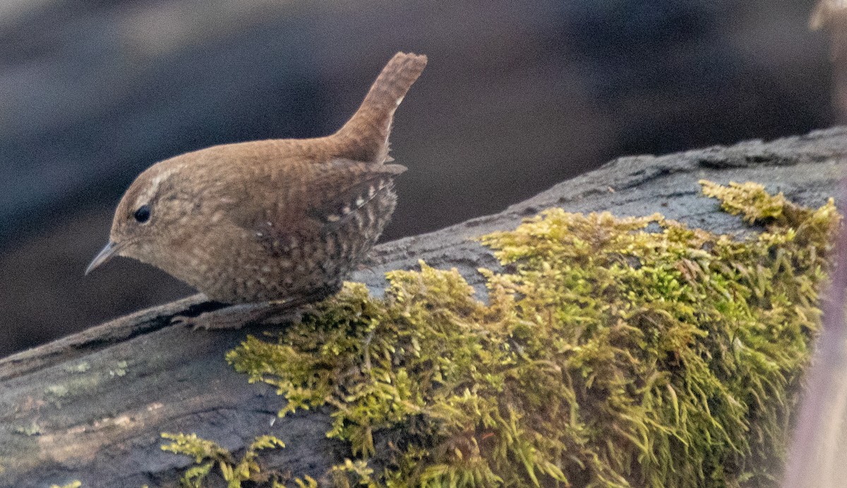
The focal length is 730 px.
How wide is the brown bird near (268, 210), so I know how far to open the claw?
(a) 25.1 cm
(b) 13.6 cm
(c) 4.0 cm
(d) 7.3 cm
Answer: c
The brown bird near (268, 210): how long?
(a) 19.8 cm
(b) 9.3 cm
Answer: b
